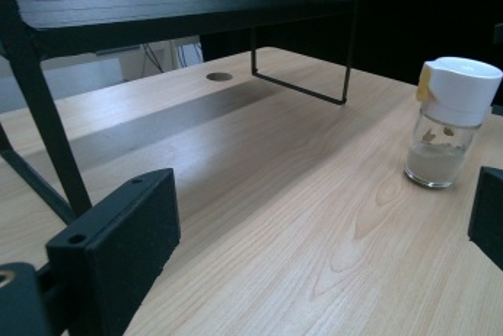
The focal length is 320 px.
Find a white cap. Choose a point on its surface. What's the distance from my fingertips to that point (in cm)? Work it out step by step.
Where the fingertips would meet: at (315, 182), depth ≈ 11.4 cm
White cap: at (459, 81), depth ≈ 34.6 cm
Ahead = object depth - fingertip depth = 34.6 - 11.4 = 23.2 cm
Right of the fingertips ≈ 17.9 cm
Down from the fingertips ≈ -9.5 cm
Distance = sqrt(ahead^2 + right^2 + down^2) = sqrt(23.2^2 + 17.9^2 + (-9.5)^2) = 30.8 cm
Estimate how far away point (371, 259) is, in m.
0.324
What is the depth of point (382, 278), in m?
0.305
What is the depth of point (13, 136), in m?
0.467
